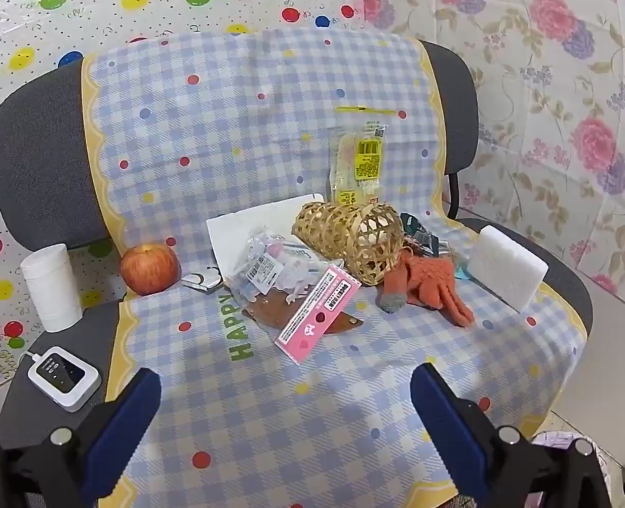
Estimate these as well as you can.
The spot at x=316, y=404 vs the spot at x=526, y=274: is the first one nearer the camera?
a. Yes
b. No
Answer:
a
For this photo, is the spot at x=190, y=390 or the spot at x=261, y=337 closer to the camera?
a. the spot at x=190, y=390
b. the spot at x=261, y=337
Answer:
a
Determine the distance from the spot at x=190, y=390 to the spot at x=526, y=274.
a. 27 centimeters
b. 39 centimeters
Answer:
b
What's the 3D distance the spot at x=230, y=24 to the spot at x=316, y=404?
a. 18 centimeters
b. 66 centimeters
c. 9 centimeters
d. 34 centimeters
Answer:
b
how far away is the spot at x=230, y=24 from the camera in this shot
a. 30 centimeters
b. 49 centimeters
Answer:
b
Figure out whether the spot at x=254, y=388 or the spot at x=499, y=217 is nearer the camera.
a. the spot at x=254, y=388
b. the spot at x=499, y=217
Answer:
a
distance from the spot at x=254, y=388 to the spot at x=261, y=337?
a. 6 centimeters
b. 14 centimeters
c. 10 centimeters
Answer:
a
